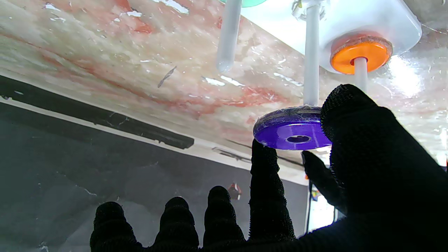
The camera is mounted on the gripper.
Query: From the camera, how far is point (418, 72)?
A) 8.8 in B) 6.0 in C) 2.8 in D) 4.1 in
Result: A) 8.8 in
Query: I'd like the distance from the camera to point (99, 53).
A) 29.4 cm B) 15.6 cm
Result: A) 29.4 cm
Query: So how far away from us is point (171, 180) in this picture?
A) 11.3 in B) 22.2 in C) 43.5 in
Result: B) 22.2 in
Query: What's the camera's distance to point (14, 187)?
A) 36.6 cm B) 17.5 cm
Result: A) 36.6 cm
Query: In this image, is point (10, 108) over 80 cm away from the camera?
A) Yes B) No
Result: B) No
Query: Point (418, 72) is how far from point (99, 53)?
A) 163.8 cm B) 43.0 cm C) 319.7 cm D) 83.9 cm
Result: B) 43.0 cm
